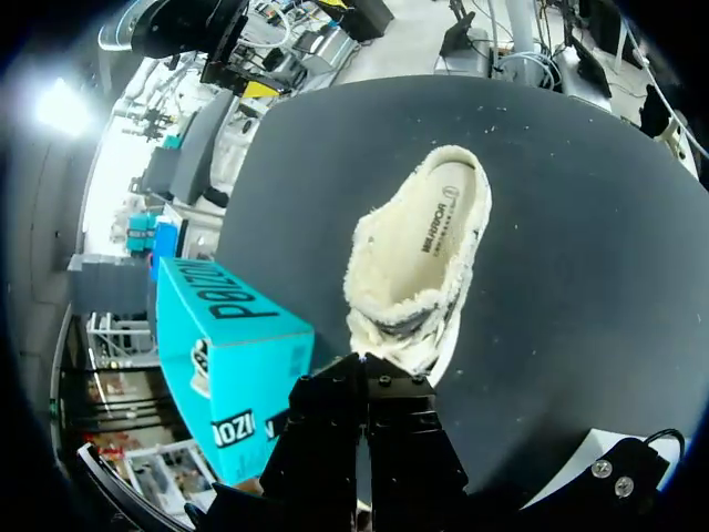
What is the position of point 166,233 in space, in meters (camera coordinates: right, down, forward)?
(-1.051, -0.211, 0.927)

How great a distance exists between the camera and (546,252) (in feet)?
0.573

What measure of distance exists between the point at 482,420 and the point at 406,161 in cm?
31.4

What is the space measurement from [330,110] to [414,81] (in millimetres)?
160

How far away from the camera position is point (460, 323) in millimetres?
219

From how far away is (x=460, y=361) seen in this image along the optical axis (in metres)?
0.214

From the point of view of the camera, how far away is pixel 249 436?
23.8 centimetres

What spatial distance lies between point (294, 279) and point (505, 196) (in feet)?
1.003

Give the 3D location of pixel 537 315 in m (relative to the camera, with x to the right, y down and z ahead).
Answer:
(0.170, 0.041, 0.176)

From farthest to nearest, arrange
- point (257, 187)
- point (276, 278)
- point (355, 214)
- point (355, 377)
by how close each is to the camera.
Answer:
point (257, 187), point (276, 278), point (355, 214), point (355, 377)

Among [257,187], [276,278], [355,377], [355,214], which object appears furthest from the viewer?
[257,187]

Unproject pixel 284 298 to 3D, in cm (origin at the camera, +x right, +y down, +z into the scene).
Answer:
(-12.3, 4.2, 35.8)

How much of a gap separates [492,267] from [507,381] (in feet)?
0.390

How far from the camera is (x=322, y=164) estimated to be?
0.338 m

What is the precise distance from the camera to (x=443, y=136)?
0.237 metres

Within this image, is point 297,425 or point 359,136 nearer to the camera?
point 297,425

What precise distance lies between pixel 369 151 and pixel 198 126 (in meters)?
1.567

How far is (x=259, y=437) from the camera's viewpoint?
255 millimetres

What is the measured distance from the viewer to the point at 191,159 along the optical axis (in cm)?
94.5

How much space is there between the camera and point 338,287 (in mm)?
303

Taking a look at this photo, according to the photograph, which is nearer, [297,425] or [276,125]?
[297,425]

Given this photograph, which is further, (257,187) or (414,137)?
(257,187)

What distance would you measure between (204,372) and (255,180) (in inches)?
16.13
